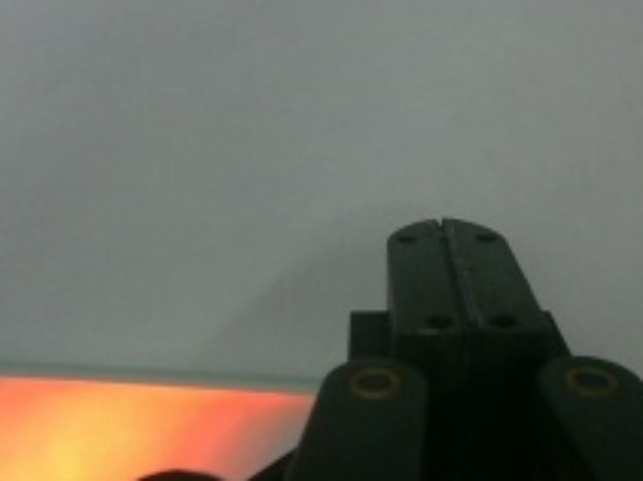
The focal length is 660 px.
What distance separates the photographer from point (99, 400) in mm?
114

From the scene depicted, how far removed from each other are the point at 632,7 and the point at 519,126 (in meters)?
0.039

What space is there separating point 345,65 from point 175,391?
0.069 m

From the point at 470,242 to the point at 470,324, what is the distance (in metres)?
0.021

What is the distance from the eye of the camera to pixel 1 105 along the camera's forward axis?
0.433 feet

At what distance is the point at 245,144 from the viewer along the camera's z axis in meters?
0.127

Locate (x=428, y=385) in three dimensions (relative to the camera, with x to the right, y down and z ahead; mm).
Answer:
(13, 17, 77)

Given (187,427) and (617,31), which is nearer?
(187,427)

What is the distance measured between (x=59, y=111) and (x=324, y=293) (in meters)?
0.063

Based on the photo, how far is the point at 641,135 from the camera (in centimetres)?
12.4

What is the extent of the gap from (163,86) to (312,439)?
0.290ft

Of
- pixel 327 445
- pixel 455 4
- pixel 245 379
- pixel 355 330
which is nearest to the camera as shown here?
pixel 327 445

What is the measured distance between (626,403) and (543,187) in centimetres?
6.3

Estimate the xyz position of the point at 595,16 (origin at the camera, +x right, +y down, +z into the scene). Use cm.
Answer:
(5.7, -4.7, 13.2)

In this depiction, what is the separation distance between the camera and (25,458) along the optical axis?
111 mm

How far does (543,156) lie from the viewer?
0.123 meters

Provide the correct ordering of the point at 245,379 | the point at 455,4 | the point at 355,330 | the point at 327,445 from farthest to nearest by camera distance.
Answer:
the point at 455,4
the point at 245,379
the point at 355,330
the point at 327,445

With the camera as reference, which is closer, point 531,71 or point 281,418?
point 281,418

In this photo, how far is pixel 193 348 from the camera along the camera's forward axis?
4.57 inches

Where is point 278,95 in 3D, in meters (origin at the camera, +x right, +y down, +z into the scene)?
(-0.008, -0.028, 0.130)

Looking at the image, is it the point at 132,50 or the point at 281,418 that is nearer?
the point at 281,418

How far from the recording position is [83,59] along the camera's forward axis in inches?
5.28

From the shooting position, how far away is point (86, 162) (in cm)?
12.8
